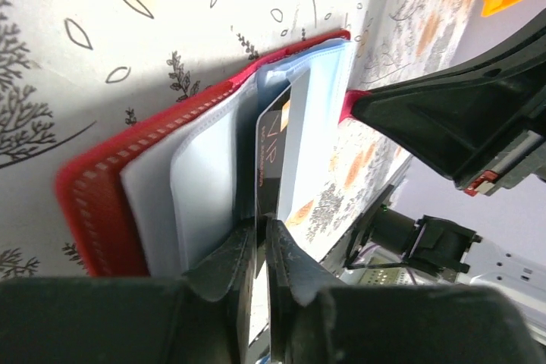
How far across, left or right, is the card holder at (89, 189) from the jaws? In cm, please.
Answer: For the card holder at (89, 189): 3.9 centimeters to the left.
